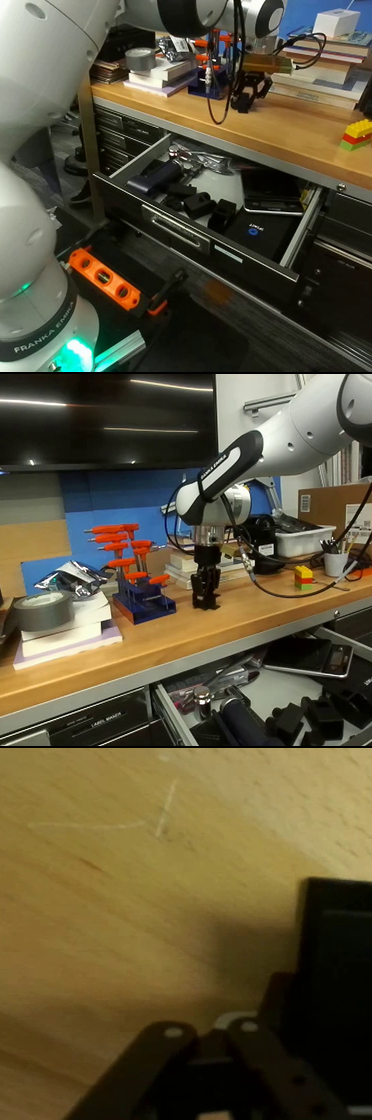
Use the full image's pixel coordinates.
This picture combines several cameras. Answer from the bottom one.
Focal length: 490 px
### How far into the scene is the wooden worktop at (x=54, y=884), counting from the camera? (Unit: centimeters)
about 14.9 centimeters

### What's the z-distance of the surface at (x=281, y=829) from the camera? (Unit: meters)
about 0.142 meters

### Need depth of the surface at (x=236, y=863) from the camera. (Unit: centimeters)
about 14.6 centimeters

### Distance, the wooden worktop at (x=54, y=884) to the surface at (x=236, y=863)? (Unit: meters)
about 0.054 meters

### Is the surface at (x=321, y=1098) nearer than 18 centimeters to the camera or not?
yes

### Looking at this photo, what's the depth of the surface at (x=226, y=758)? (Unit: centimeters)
about 13.5 centimeters

